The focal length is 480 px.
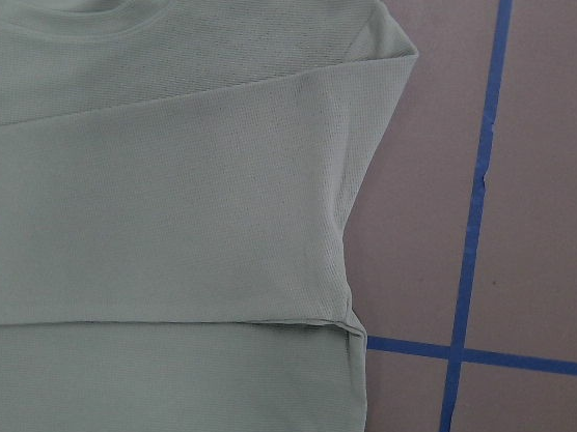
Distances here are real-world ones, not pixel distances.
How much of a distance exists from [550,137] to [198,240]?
278 millimetres

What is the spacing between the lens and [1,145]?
35.5 cm

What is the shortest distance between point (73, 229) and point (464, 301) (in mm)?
297

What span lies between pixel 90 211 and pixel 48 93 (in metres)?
0.095

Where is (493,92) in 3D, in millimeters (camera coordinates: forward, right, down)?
(365, 156, -94)

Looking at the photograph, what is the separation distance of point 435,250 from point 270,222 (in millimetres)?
126

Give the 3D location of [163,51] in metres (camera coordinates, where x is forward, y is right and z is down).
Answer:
(0.360, -0.094, -0.124)

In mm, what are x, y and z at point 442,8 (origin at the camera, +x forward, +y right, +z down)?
(365, 117, -158)

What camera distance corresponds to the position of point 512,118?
36.5cm

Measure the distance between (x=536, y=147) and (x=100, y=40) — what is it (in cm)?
33.9

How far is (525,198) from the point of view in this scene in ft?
1.197

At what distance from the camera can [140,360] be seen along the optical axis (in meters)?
0.353

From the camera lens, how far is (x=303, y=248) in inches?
13.97

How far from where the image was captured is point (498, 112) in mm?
365

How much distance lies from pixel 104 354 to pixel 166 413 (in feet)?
0.208

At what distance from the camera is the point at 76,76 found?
0.359 meters

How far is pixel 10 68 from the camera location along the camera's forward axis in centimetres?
35.7

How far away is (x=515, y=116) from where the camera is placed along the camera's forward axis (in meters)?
0.365
